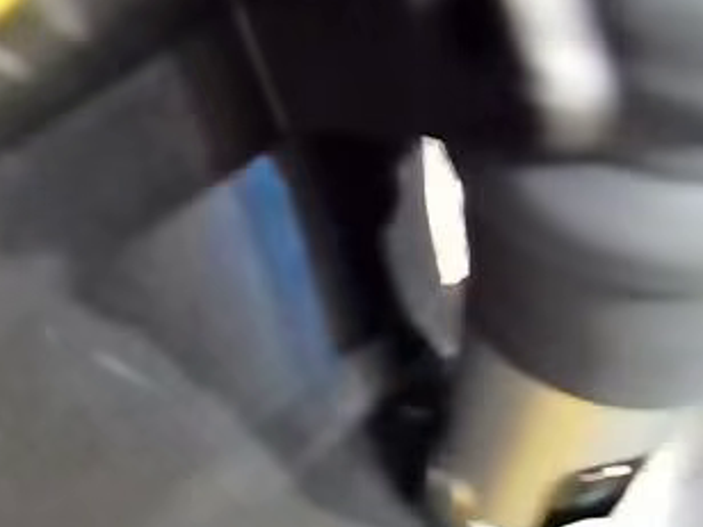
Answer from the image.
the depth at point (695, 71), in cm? It's roughly 7.1 cm from the lens.
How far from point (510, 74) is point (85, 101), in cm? It's about 9.0 cm.
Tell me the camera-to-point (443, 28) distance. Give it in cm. It's 8.5 cm away.
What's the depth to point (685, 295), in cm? 8.8 cm or so.
